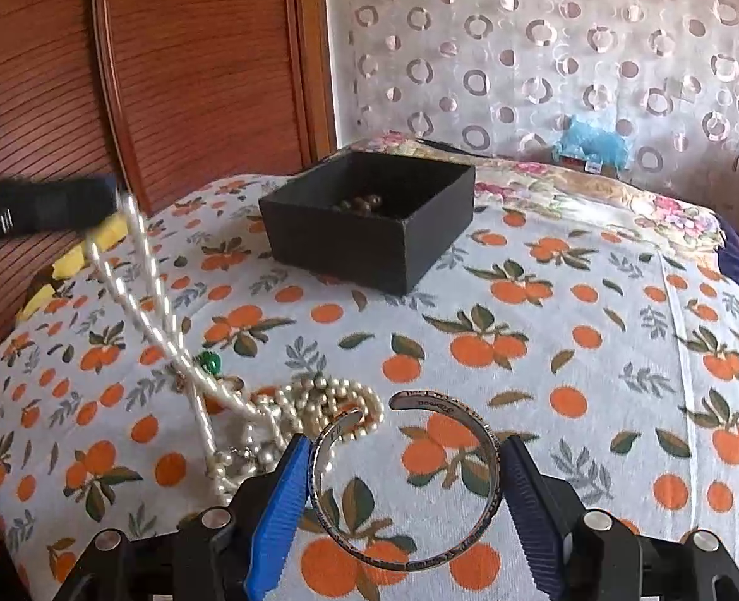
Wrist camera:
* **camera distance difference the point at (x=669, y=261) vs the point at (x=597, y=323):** 48 mm.
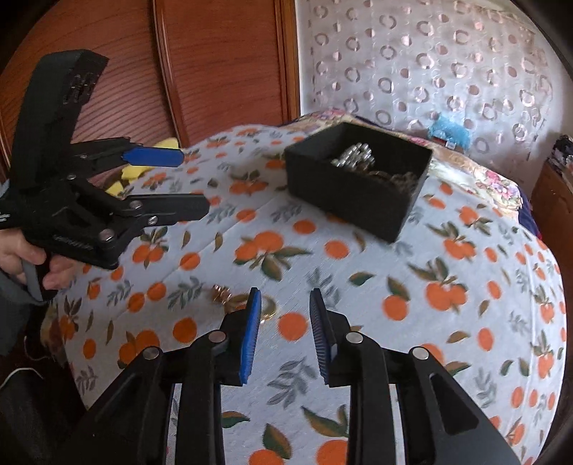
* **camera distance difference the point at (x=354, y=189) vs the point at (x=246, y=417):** 75 mm.
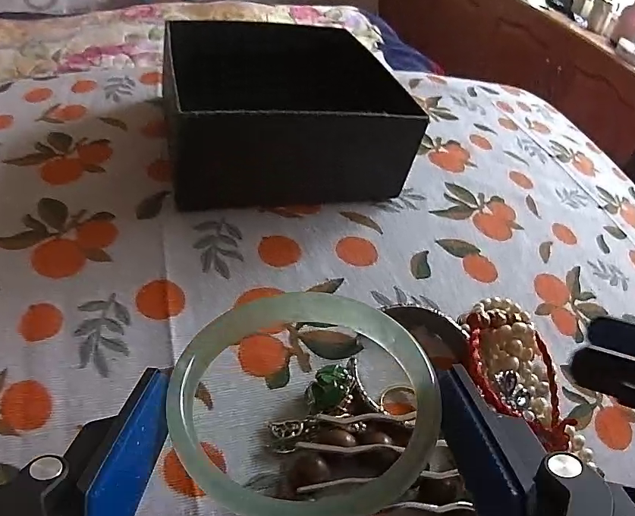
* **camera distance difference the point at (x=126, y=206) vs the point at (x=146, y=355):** 52 mm.
